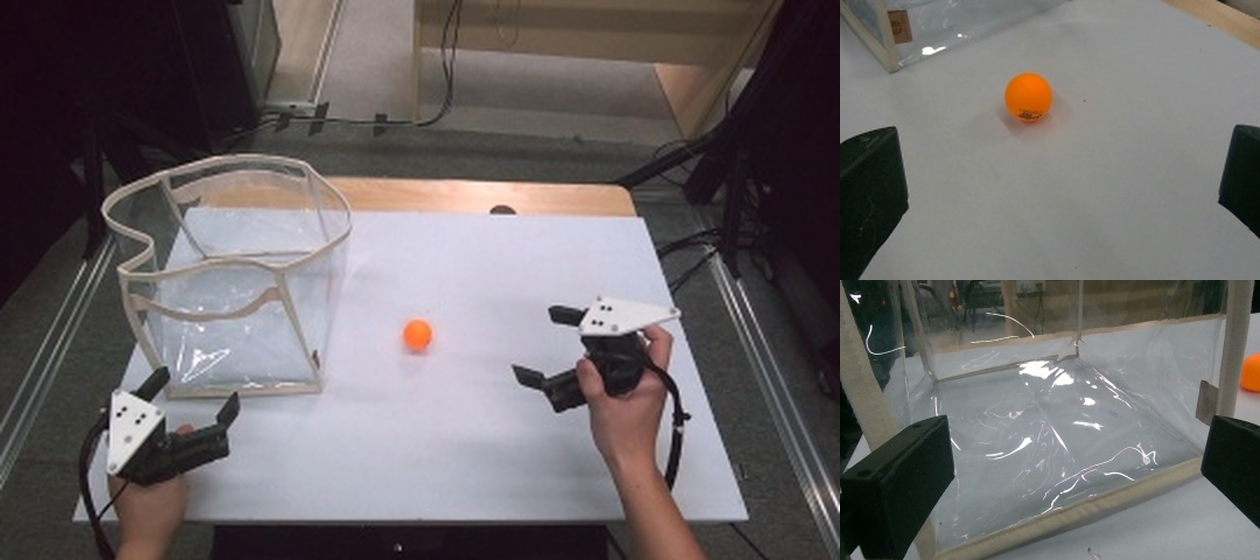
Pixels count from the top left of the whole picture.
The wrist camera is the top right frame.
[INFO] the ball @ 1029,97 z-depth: 25.4 cm
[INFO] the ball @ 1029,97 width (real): 3.8 cm
